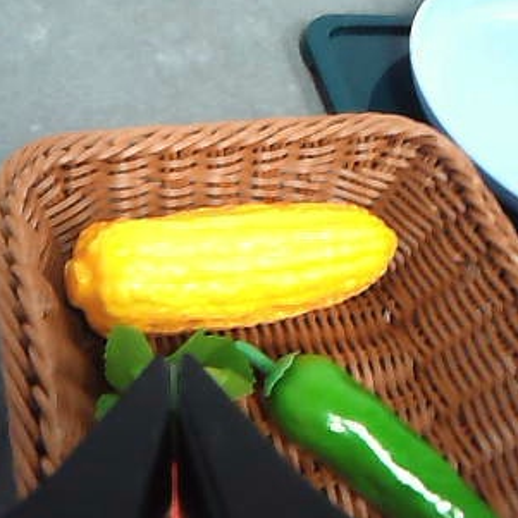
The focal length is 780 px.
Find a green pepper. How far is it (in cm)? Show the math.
Location: (324, 410)
Endpoints: (365, 496), (418, 435)
Apparent size = √((418 − 365)² + (496 − 435)²) = 81 px
True size ≈ 2.8 cm
Distance = focal length × true size ÷ apparent size = 780 × 2.8 ÷ 81 = 27.0 cm
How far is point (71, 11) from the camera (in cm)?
43.6
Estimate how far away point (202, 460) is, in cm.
9.1
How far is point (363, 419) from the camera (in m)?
0.271
